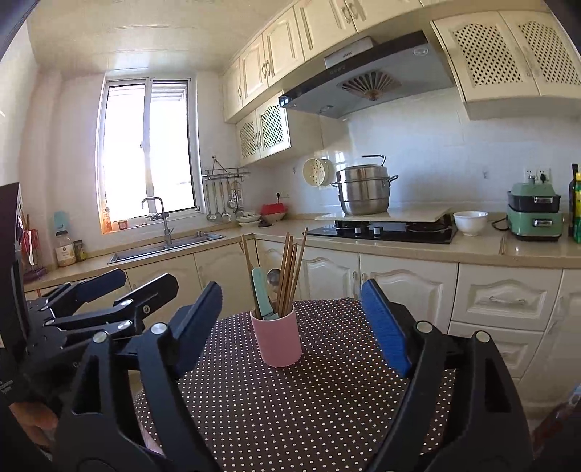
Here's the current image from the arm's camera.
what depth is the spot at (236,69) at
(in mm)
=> 1580 mm
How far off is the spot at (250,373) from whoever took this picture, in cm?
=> 35.7 cm
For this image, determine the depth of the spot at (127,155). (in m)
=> 1.437 m
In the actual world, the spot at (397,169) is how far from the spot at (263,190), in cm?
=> 137.0 cm
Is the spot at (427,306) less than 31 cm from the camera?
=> no
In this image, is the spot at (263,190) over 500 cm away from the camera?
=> no
